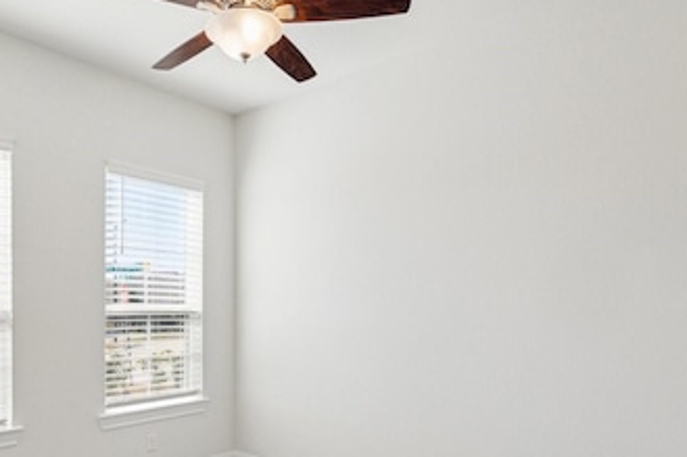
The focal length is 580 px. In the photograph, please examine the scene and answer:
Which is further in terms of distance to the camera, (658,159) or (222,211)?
(222,211)

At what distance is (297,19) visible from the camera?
7.71 feet

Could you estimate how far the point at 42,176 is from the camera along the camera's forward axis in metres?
3.26

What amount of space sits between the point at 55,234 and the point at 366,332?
6.67 ft

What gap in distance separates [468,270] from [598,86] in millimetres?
1080

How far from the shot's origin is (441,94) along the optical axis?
3.65 meters

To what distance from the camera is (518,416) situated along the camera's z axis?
3.17 meters

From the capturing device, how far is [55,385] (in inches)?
125

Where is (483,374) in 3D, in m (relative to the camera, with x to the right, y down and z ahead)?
(0.75, 0.82, 3.32)

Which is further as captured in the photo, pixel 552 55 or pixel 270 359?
pixel 270 359

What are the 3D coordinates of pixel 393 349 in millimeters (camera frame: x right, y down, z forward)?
(293, 766, 3667)

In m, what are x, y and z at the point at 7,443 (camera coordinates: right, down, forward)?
(-1.88, 1.20, 2.90)

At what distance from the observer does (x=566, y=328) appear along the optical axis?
3.10 meters

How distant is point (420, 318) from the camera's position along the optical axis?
3.58 m

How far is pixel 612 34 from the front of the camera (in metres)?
3.12

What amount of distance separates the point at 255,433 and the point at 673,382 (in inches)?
107

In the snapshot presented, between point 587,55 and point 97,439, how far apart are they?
3454 mm

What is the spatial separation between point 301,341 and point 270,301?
0.42m

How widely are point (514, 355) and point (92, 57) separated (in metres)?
3.02

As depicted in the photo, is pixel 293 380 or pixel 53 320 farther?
pixel 293 380

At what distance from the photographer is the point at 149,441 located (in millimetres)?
3695
